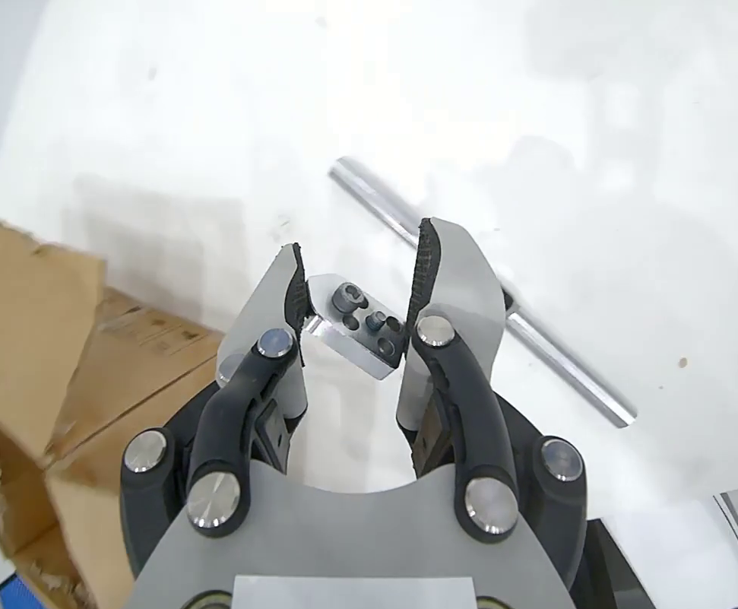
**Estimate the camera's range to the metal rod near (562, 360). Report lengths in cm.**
21.1 cm

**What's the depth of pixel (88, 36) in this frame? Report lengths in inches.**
10.9 in

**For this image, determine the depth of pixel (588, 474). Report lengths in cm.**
24.6 cm

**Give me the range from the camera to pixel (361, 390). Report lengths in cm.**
30.2 cm

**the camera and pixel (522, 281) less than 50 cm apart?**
Yes

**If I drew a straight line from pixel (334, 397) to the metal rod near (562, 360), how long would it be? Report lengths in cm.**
18.4 cm

